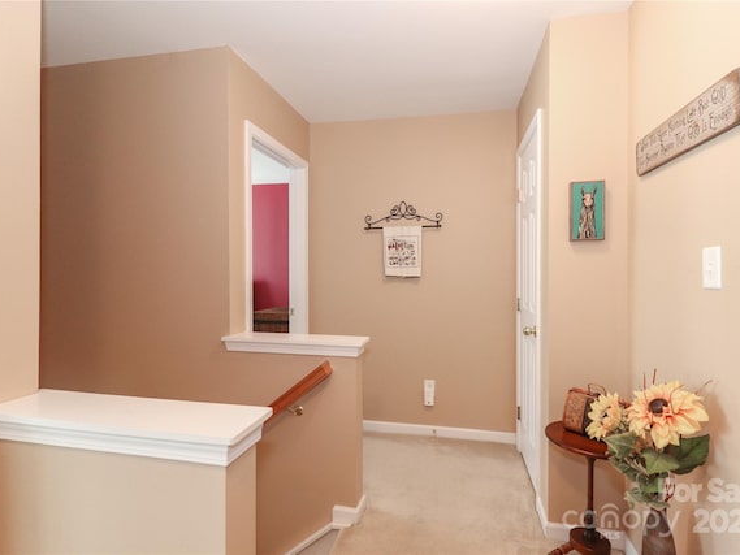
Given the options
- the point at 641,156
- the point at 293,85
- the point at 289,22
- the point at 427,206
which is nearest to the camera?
the point at 641,156

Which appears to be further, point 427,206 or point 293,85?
point 427,206

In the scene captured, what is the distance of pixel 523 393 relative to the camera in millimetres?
2729

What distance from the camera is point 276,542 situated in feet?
7.37

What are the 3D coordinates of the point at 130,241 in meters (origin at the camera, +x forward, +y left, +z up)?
(2.39, 1.39, 0.21)

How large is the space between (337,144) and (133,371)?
221 centimetres

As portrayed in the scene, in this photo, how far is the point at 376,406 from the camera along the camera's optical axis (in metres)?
3.31

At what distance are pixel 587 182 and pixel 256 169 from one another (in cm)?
350

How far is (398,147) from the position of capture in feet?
10.6

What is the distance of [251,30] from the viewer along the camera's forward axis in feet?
6.82

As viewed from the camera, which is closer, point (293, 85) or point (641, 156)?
point (641, 156)

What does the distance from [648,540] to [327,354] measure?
1460 mm

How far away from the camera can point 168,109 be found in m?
2.32

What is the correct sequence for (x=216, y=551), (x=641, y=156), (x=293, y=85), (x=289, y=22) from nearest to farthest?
(x=216, y=551)
(x=641, y=156)
(x=289, y=22)
(x=293, y=85)

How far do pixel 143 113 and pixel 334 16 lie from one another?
1242 millimetres

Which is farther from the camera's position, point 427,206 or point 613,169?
point 427,206

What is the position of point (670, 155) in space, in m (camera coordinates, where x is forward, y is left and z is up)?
(1.43, -1.07, 0.43)

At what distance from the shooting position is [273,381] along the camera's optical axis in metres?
2.24

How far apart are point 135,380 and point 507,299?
2.54 metres

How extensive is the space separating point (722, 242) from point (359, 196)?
8.17 ft

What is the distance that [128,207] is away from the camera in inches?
94.1

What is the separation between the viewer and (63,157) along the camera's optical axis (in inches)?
97.5

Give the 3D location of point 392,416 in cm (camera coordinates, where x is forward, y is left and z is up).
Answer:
(329, -18, -113)
